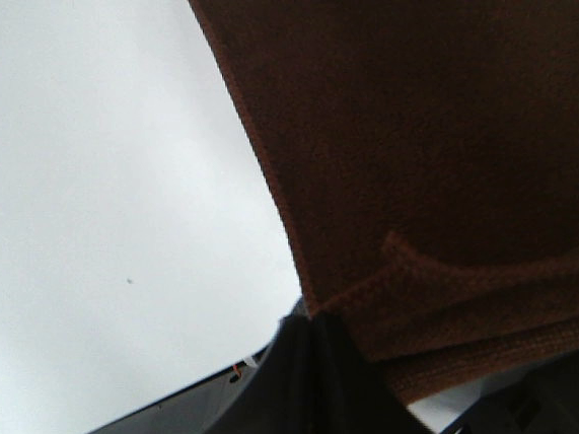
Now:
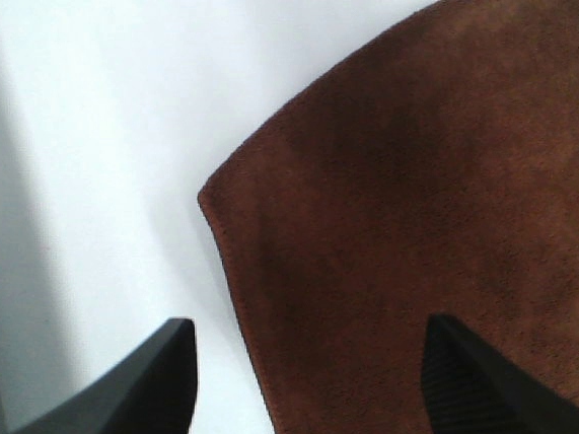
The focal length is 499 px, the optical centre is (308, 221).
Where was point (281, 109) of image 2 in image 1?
out of view
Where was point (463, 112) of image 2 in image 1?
out of view
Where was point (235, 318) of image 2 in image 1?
out of view
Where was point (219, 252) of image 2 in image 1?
out of view
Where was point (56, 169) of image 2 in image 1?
out of view
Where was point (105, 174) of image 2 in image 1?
out of view
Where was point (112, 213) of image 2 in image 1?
out of view
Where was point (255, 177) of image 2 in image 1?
out of view
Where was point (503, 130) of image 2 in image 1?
out of view
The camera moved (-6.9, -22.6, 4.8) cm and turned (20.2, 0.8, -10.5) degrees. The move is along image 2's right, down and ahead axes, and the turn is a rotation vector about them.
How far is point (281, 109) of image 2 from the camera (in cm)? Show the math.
Same point in image 1: out of view, so can't triangulate
Depth: about 22.4 cm
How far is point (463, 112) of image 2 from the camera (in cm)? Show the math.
Same point in image 1: out of view, so can't triangulate
Depth: about 22.1 cm
